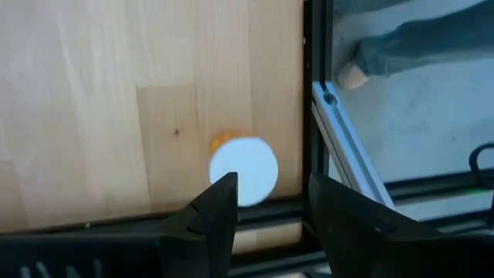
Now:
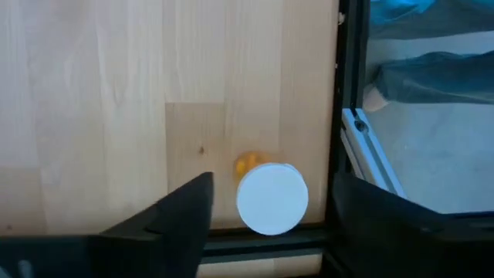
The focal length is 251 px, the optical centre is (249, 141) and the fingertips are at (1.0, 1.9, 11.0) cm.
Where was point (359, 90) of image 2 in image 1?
[327, 63]
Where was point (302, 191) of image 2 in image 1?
[271, 162]
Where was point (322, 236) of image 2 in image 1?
[300, 207]
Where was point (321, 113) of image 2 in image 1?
[291, 87]
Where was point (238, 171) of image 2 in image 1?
[212, 149]
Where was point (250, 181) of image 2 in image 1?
[221, 156]
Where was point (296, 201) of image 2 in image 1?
[265, 171]
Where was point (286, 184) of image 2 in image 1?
[255, 157]
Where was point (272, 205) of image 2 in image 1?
[243, 177]
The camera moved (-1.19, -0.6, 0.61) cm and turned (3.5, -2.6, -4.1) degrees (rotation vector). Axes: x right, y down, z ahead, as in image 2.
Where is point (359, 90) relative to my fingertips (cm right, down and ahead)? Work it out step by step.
Match in image 1: (327, 63)
Lens distortion: small
Corrected for the turn = (327, 63) rotated by (-3.5, 2.6, 4.1) degrees = (343, 85)
Disparity in x = 343 - 359 = -16 px
Pixels from centre = 343 - 249 = 94 px
Depth = (focal length × move right - pixels from centre × move ahead) / disparity = (251 × (-1.19) - 94 × 0.61) / (-16) = (-298.69 - 57.34) / (-16) = -356.03 / (-16) = 22.3 cm
Right of the camera = (x - centre x) × depth / focal length = (359 - 249) × 22.3 / 251 = 9.8 cm
Down from the camera = (y - centre y) × depth / focal length = (90 - 141) × 22.3 / 251 = -4.5 cm
From the fingertips = (right, down, depth) - fingertips = (9.8, -4.5, 22.3) - (1.0, 1.9, 11.0) = (8.8, -6.4, 11.3) cm
Between the fingers? no
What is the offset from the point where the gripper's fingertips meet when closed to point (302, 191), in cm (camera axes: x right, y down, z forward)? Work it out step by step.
Match in image 1: (271, 162)
Lens distortion: small
Corrected for the turn = (271, 162) rotated by (-3.5, 2.6, 4.1) degrees = (281, 180)
Disparity in x = 281 - 302 = -21 px
Pixels from centre = 281 - 249 = 32 px
Depth = (focal length × move right - pixels from centre × move ahead) / disparity = (251 × (-1.19) - 32 × 0.61) / (-21) = (-298.69 - 19.52) / (-21) = -318.21 / (-21) = 15.2 cm
Right of the camera = (x - centre x) × depth / focal length = (302 - 249) × 15.2 / 251 = 3.2 cm
Down from the camera = (y - centre y) × depth / focal length = (191 - 141) × 15.2 / 251 = 3.0 cm
From the fingertips = (right, down, depth) - fingertips = (3.2, 3.0, 15.2) - (1.0, 1.9, 11.0) = (2.2, 1.1, 4.2) cm
Between the fingers? no
